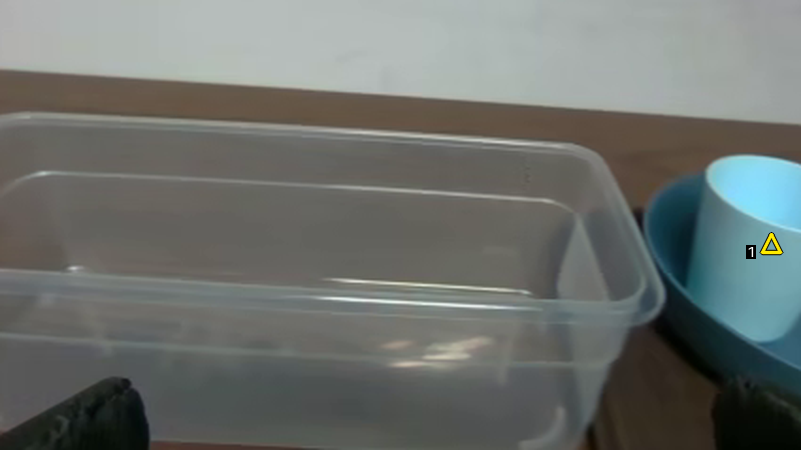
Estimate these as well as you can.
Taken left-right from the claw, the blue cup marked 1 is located 164 millimetres to the right.
